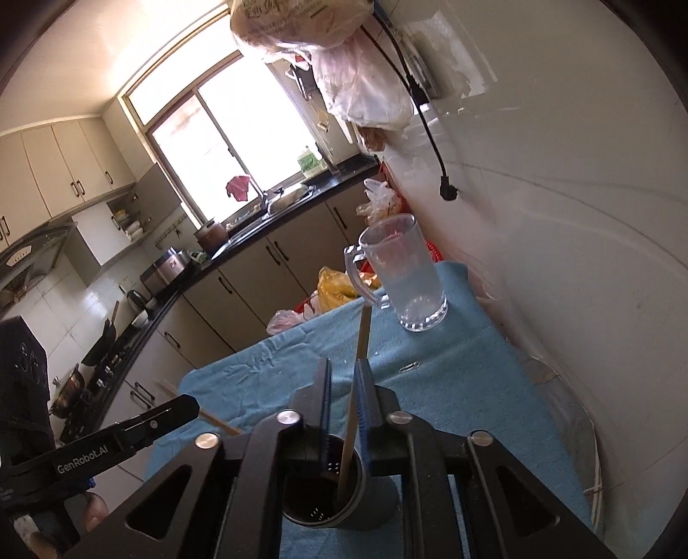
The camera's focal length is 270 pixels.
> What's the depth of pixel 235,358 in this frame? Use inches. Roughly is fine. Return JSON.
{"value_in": 22}
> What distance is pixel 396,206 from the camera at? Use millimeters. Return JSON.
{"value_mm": 1080}
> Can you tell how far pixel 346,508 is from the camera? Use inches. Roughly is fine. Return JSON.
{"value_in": 5}
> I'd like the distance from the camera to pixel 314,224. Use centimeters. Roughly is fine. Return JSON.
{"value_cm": 134}
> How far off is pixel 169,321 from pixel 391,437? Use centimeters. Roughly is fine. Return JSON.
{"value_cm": 161}
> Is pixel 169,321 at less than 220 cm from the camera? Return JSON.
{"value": true}
